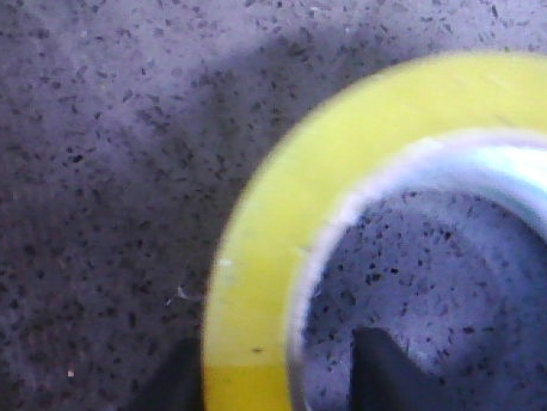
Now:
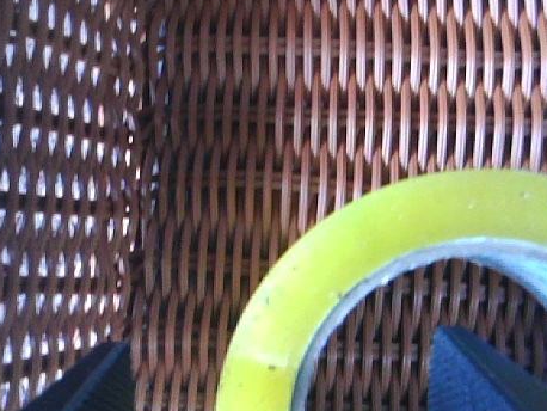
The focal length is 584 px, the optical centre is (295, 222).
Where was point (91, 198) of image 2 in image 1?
out of view
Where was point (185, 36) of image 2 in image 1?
out of view
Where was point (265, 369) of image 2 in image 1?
moved
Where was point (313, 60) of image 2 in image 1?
out of view
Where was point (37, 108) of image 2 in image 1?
out of view
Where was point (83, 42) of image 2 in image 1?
out of view
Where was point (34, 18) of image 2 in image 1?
out of view
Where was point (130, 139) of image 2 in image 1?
out of view
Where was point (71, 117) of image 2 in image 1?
out of view
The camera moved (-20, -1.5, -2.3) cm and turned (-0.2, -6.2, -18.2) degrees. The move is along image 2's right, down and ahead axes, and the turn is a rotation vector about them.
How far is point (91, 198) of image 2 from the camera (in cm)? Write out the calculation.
Same point in image 1: out of view, so can't triangulate
Depth by eye ≈ 17.2 cm
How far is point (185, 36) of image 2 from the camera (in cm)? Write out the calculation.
Same point in image 1: out of view, so can't triangulate
Depth by eye ≈ 19.1 cm
